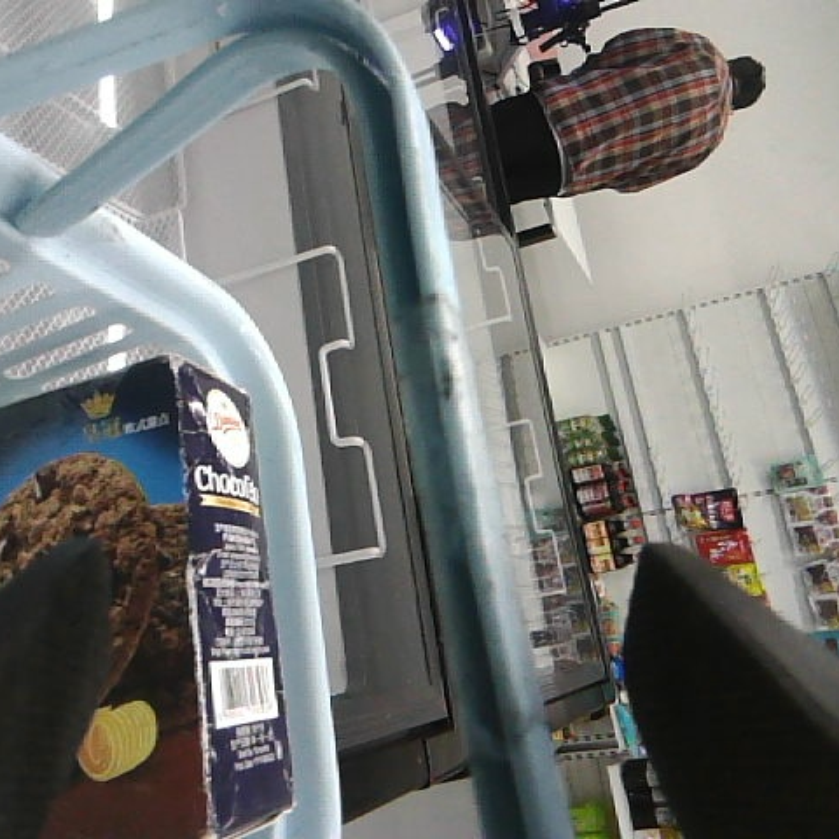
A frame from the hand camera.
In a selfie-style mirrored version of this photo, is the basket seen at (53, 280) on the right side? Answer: Yes
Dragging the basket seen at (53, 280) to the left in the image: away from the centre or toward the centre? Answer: Away from the centre
